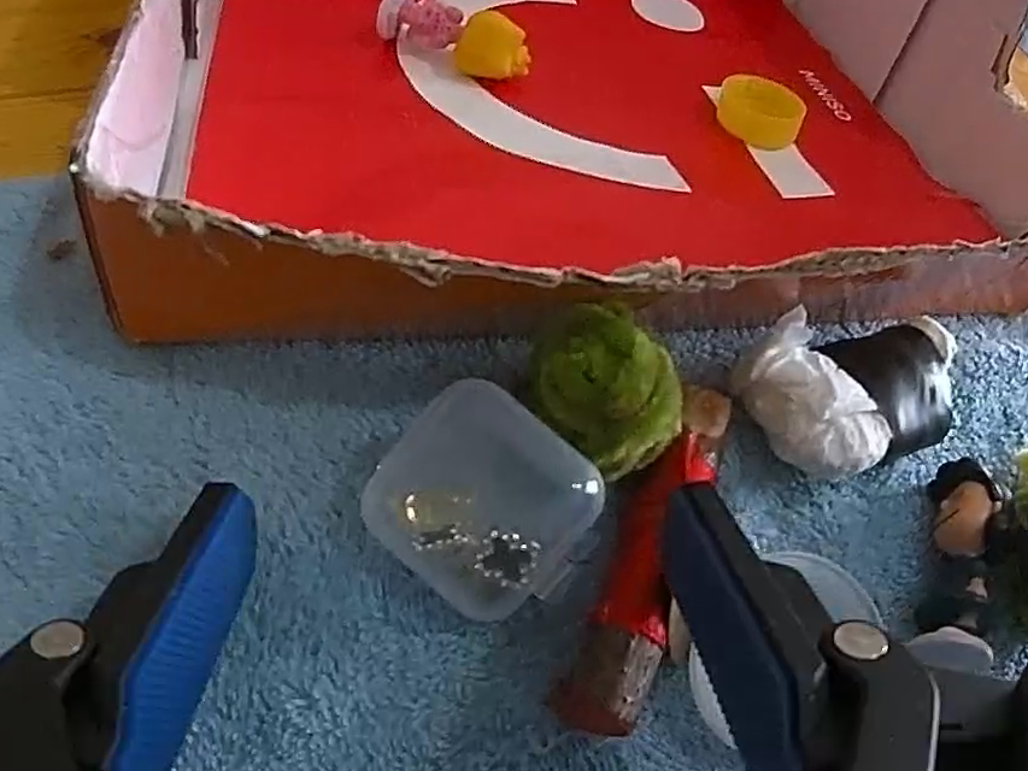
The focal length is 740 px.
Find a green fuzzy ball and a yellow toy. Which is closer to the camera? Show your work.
Green fuzzy ball: pixel (606, 389), depth ≈ 12.5 cm
Yellow toy: pixel (492, 52), depth ≈ 21.7 cm
Compare the depths: 12.5 < 21.7
Closer: green fuzzy ball
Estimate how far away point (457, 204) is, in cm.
18.3
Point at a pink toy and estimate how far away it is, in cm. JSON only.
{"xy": [418, 19], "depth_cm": 22.1}
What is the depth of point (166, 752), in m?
0.071
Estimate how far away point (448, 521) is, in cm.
12.0
